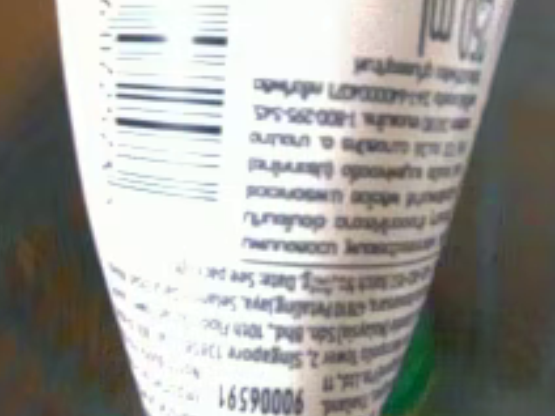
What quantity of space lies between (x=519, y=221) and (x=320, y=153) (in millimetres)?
298

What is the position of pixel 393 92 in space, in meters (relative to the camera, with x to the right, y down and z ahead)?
(0.009, -0.009, 0.068)

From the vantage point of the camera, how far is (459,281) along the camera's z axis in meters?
0.407

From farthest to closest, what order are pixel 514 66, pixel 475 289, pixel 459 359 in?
pixel 459 359 → pixel 475 289 → pixel 514 66

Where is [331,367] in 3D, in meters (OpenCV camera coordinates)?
(0.005, 0.014, 0.073)

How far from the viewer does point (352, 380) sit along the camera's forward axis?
0.243 feet

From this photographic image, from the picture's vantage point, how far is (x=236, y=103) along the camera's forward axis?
68 mm

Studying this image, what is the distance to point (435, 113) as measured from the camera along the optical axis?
0.234 ft

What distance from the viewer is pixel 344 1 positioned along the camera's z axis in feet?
0.214

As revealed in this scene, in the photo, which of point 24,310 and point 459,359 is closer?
point 24,310

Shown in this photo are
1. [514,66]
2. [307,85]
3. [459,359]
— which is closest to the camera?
[307,85]

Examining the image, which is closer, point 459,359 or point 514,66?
point 514,66

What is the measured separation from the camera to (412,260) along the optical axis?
75 millimetres

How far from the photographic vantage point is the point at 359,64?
67 mm

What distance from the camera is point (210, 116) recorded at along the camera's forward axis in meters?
0.068

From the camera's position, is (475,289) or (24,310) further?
(475,289)

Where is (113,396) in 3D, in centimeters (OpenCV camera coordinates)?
(-7.2, 8.2, 37.3)

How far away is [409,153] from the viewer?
0.071 meters

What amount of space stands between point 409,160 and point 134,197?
2.4 centimetres

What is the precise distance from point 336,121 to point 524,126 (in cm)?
26.0

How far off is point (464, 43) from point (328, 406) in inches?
1.30

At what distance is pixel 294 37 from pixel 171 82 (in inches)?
0.42

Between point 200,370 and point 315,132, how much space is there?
0.023 meters
